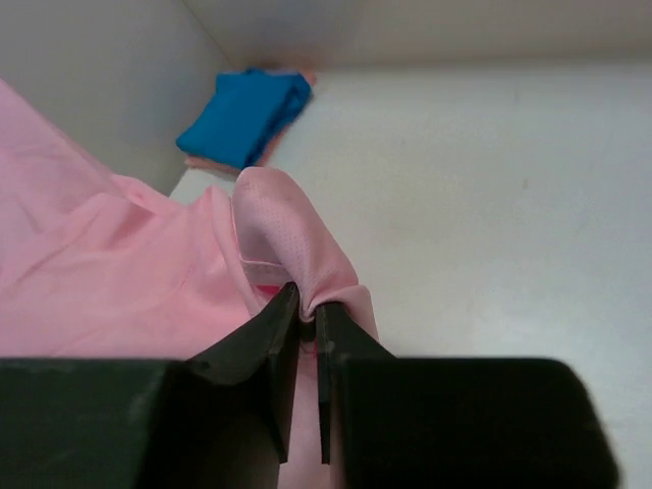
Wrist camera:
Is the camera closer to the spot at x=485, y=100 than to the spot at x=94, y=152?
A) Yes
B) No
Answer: A) Yes
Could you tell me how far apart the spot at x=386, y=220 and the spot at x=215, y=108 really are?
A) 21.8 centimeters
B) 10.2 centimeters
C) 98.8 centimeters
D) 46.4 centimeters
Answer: D) 46.4 centimeters
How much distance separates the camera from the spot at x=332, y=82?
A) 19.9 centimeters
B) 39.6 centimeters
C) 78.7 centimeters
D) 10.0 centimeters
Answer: C) 78.7 centimeters
